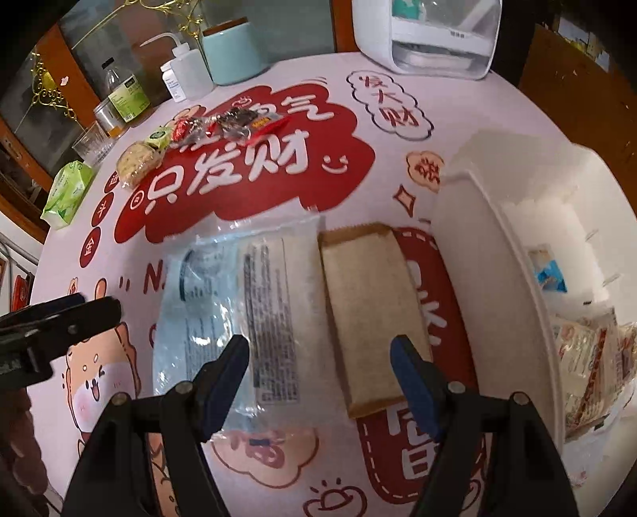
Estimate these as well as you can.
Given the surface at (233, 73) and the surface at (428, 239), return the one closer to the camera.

The surface at (428, 239).

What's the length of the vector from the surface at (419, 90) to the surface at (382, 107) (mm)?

About 100 millimeters.

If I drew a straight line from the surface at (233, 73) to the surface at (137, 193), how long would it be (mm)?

About 285 millimeters.

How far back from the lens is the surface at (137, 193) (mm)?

About 247 millimeters.

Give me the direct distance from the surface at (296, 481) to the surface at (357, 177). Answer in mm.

About 251 millimeters.

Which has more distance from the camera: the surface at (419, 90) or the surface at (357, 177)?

The surface at (419, 90).

